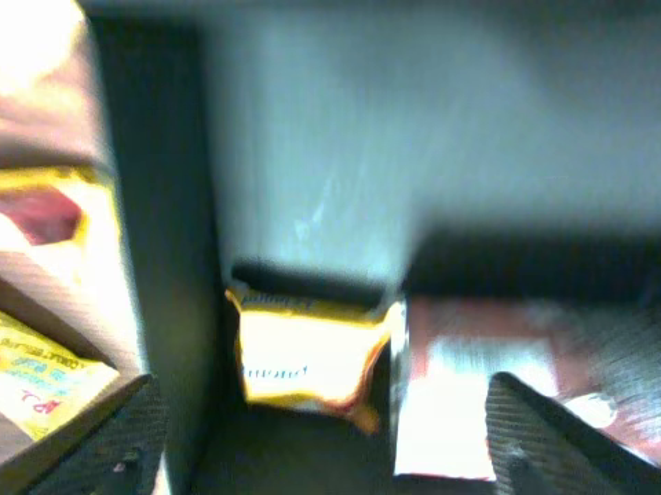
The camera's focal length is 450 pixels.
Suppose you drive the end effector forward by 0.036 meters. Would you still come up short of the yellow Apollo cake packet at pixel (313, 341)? yes
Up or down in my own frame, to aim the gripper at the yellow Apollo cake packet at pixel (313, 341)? down
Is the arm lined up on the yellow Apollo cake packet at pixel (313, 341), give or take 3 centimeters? no
